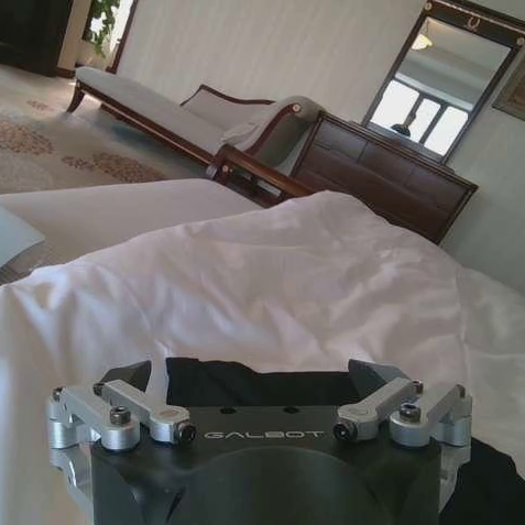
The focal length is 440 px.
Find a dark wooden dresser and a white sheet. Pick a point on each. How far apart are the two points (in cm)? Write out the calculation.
Dark wooden dresser: at (417, 193), depth ≈ 278.9 cm
White sheet: at (307, 283), depth ≈ 68.8 cm
Difference across the image ≈ 121.4 cm
Depth difference = 278.9 − 68.8 = 210.1 cm
Straight-line distance = √(difference across the image² + depth difference²) = √(121.4² + 210.1²) = 242.7 cm
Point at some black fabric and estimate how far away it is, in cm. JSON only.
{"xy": [493, 498], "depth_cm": 39.7}
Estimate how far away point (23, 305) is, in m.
0.33
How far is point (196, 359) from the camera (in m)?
0.40
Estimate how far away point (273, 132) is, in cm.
284.6
